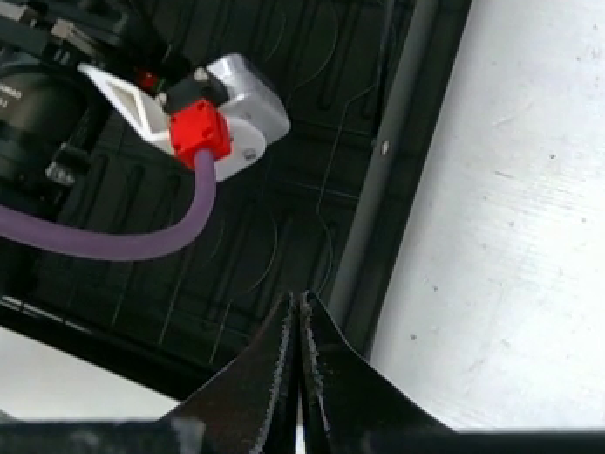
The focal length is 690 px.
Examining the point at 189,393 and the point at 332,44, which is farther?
the point at 332,44

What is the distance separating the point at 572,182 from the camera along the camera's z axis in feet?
1.291

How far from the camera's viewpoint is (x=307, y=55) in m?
0.430

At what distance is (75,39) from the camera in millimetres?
277

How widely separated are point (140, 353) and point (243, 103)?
0.699 feet

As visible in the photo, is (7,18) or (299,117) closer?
(7,18)

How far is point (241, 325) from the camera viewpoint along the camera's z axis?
425 millimetres

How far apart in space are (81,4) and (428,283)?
0.812 feet

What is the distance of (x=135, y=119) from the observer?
0.898ft

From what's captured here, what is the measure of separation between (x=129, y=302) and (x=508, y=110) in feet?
0.883

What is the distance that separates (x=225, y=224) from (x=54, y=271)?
0.130m

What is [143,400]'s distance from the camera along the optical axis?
1.558 ft

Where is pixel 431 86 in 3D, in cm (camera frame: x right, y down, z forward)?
(7.2, -7.9, 38.3)

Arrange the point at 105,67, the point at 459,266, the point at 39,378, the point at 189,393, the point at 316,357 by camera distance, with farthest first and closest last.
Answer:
the point at 39,378
the point at 459,266
the point at 189,393
the point at 105,67
the point at 316,357

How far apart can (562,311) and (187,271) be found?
0.229 m

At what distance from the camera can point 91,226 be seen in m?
0.474

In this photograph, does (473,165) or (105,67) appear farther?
(473,165)

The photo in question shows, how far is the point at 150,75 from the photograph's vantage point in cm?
30.4

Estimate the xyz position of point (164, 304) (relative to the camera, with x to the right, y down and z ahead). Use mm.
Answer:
(-89, 50, 445)

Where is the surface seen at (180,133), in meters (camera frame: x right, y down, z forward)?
(-0.046, -0.035, 0.258)

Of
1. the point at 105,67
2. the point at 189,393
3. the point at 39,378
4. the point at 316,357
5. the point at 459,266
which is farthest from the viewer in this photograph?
the point at 39,378

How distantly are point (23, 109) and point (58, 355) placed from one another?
0.852 ft

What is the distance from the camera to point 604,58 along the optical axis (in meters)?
0.394
